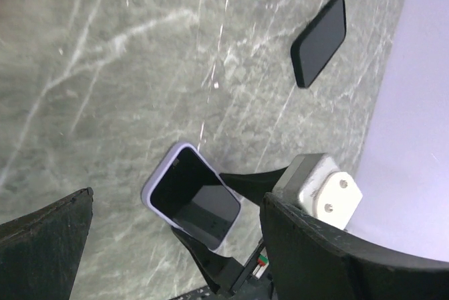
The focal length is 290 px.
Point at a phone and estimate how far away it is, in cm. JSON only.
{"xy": [186, 194], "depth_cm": 31.4}
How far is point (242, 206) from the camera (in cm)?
39.2
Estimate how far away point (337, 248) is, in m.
0.08
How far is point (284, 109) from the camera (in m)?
0.42
